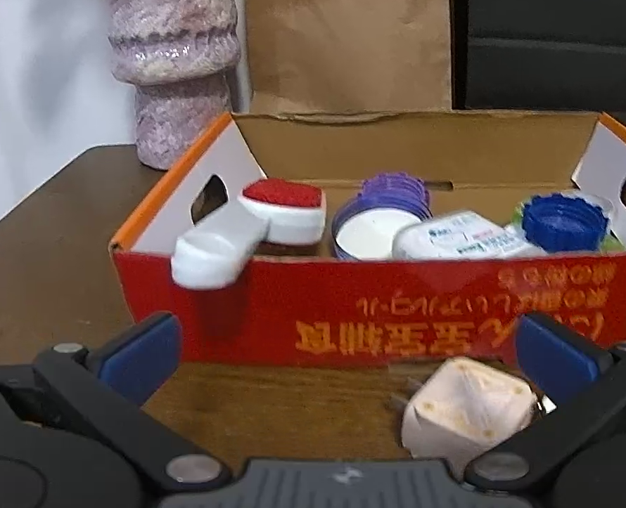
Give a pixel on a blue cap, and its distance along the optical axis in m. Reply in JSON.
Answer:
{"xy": [564, 220], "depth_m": 0.295}

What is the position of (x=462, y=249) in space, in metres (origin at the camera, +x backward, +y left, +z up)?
(-0.274, -0.080, 0.002)

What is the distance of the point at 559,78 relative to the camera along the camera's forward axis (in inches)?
16.47

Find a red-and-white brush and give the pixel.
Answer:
[254, 224]

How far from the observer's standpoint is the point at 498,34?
16.10 inches

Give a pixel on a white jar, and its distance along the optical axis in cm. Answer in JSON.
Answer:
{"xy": [373, 234], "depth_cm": 35.2}

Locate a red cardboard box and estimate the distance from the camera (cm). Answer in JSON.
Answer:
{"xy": [423, 315], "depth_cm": 24.0}

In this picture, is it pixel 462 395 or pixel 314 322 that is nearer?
pixel 462 395

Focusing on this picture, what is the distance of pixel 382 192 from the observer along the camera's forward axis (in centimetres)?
37.6

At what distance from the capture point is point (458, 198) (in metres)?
0.425

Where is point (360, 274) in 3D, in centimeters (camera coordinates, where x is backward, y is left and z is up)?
(-22.9, -2.1, -0.9)

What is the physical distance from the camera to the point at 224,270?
188 millimetres

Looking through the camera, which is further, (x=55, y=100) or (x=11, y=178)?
(x=11, y=178)

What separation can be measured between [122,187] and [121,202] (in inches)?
1.37

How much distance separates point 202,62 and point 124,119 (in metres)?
0.210

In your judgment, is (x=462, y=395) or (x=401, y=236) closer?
(x=462, y=395)

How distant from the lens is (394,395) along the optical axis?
0.247 metres

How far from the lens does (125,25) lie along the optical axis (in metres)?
0.431

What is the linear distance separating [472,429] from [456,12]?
398mm

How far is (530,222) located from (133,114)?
0.498 m

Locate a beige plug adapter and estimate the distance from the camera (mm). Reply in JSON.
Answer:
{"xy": [469, 410], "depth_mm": 195}

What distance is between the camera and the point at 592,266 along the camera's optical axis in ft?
0.711
